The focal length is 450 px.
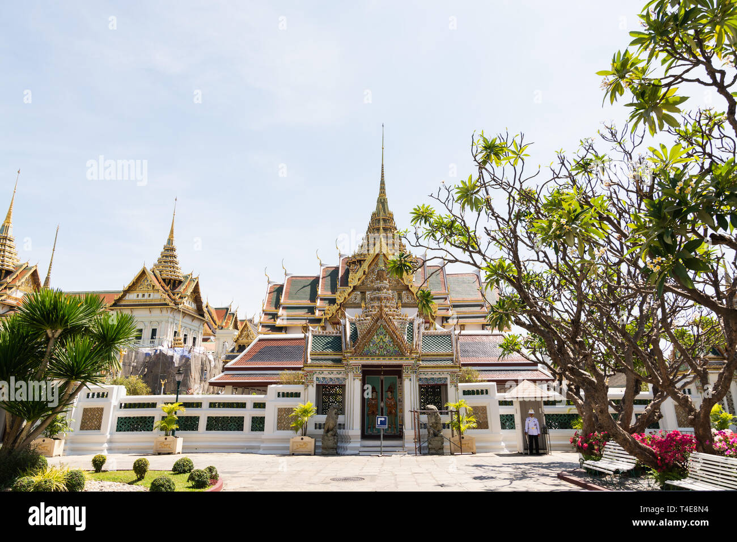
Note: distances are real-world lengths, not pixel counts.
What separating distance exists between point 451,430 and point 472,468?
4.90 meters

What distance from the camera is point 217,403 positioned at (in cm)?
1691

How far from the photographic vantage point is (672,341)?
27.5ft

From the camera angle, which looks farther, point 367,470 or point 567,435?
point 567,435

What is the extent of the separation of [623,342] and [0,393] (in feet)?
42.1

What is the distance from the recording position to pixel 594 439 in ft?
34.7

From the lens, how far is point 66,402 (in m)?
7.55

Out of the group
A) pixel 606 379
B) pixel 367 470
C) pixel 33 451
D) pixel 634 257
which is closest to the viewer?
pixel 33 451

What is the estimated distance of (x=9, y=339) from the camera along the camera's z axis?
7488mm

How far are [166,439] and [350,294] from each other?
1642cm

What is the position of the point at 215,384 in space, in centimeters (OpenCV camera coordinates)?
(-717, 529, 2116)

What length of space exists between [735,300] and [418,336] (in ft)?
37.9

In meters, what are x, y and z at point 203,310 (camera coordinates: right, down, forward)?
(-21.13, 5.13, 58.06)

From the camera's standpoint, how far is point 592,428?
477 inches

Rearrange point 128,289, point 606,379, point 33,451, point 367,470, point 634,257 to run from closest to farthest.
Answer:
point 33,451 → point 634,257 → point 367,470 → point 606,379 → point 128,289

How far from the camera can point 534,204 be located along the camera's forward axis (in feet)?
31.6

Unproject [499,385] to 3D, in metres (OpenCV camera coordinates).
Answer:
(6.39, 5.62, 22.14)

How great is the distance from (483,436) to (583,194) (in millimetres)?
11114

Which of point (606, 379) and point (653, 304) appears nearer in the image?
point (653, 304)

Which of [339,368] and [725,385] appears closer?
[725,385]

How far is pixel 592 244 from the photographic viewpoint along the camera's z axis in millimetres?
7336

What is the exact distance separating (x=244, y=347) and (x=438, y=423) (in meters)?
24.1

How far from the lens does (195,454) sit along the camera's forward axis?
1518 centimetres
